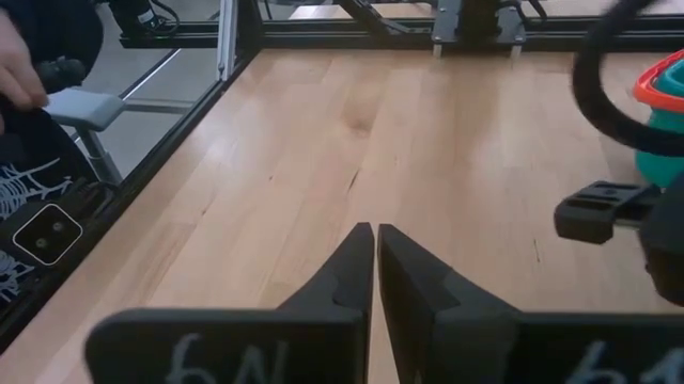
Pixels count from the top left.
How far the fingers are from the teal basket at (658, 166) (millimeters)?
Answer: That's about 313 mm.
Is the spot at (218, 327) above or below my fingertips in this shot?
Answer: The spot at (218, 327) appears below the fingertips in the shot.
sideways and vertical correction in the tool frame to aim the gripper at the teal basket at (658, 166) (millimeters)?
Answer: Go 253 mm right and 26 mm down.
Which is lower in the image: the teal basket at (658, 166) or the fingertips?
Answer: The fingertips are lower in the image.
